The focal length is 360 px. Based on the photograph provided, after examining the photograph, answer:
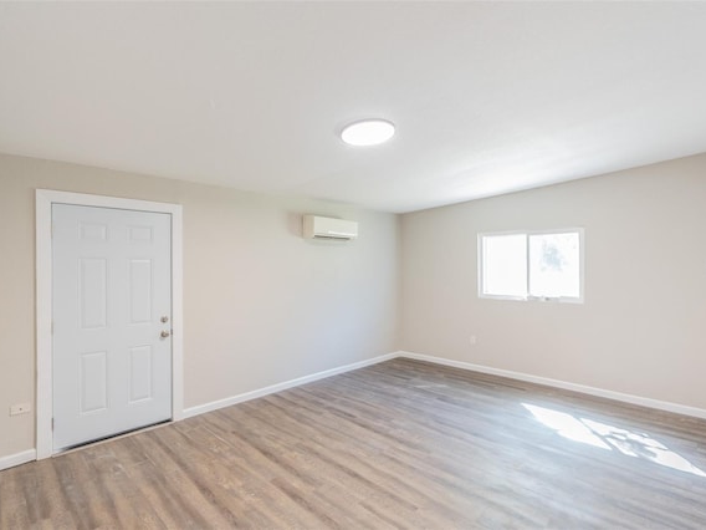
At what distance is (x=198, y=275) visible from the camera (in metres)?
3.69

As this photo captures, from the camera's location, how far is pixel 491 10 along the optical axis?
1.39 meters

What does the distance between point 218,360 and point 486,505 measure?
2819 mm

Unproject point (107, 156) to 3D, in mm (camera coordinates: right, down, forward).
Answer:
(-1927, -854, 2833)

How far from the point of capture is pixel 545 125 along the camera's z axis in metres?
2.49

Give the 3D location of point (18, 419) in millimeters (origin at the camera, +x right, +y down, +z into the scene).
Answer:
(-2539, 1173, 2738)

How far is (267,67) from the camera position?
1.72 meters

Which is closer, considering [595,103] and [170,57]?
[170,57]

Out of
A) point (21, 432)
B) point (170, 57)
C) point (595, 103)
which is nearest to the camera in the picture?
point (170, 57)

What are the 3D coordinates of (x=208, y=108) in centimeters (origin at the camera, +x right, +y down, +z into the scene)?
(-85, -91, 211)

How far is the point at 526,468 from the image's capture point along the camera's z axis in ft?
8.42

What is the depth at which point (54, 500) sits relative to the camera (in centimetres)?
229

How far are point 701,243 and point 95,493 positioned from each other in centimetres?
534

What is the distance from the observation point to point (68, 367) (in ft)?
9.72

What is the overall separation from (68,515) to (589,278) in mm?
4905

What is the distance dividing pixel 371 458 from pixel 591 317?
295cm

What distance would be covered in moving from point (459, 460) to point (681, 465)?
1.56 metres

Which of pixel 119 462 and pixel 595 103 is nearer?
pixel 595 103

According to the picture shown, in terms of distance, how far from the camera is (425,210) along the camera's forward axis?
563 cm

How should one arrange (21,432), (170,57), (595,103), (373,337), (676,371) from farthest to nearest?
(373,337) → (676,371) → (21,432) → (595,103) → (170,57)

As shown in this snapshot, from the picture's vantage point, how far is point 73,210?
2987 mm

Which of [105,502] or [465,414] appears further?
[465,414]

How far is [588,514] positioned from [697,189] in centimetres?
314
